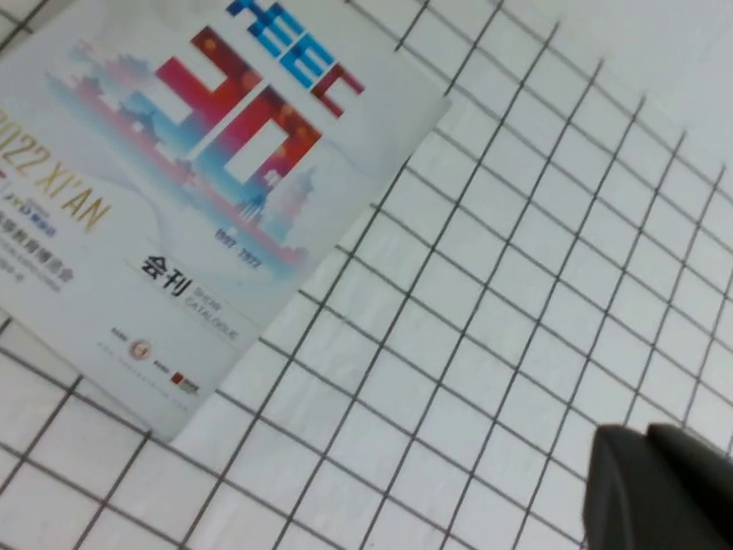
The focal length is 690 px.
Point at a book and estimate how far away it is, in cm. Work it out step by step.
Location: (195, 195)
Endpoints: (30, 36), (310, 273)
Apparent size = √((310 - 30)² + (273 - 36)²) = 367 px
Real size ≈ 21.7 cm
Depth = focal length × real size / apparent size = 690 × 21.7 / 367 = 40.8 cm
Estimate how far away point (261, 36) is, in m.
0.474
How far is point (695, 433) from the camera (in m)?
0.549
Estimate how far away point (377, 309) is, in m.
0.470
